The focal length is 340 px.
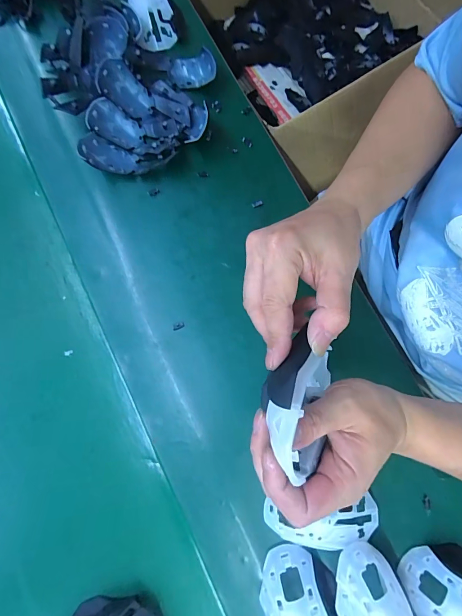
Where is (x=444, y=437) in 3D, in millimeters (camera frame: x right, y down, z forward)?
(175, 103, 270)

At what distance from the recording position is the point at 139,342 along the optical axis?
41.8 cm

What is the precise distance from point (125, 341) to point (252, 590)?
0.971 ft

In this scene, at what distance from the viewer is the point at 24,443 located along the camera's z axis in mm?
431

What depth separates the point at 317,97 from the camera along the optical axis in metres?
0.637

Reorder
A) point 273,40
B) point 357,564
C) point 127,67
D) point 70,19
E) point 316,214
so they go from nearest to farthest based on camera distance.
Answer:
point 316,214, point 357,564, point 127,67, point 70,19, point 273,40

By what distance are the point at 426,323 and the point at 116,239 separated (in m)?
0.382

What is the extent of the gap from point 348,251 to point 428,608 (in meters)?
0.366

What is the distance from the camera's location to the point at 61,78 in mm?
452

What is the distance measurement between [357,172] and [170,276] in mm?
249

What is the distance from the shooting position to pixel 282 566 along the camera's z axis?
0.364 metres

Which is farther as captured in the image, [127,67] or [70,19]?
[70,19]

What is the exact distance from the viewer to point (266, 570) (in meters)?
0.372

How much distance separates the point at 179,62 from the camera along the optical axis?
1.466 feet

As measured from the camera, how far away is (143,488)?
0.403 metres

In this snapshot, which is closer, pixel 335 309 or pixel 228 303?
pixel 335 309

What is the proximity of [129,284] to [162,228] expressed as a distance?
82 mm

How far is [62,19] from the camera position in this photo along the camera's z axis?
48.6 cm

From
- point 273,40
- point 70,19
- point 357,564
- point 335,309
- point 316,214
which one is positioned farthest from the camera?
point 273,40

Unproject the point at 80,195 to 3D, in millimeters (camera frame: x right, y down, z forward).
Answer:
(-193, -152, 446)

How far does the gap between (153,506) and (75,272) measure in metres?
0.288

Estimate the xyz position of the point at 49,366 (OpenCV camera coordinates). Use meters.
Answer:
(-0.215, 0.065, 0.439)
